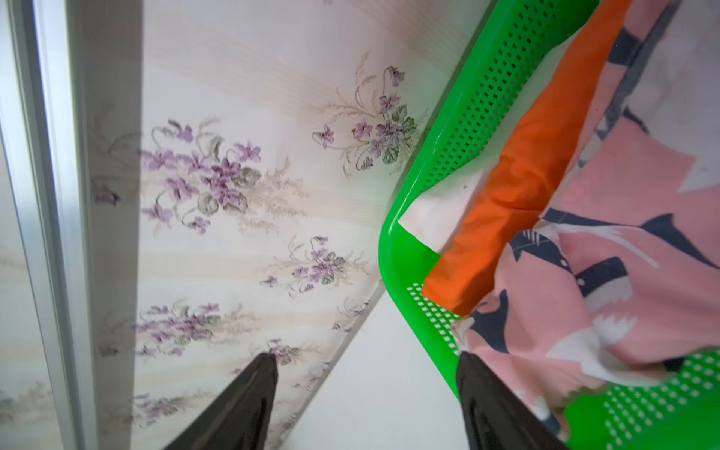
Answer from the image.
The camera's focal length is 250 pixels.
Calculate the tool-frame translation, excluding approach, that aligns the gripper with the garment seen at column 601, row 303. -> 14.8 centimeters to the right, 2.3 centimeters down
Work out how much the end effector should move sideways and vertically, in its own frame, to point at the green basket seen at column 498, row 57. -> 12.7 centimeters to the right, 11.3 centimeters up
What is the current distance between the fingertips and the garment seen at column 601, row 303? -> around 16.1 centimeters
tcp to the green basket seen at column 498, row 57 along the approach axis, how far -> around 21.3 centimeters
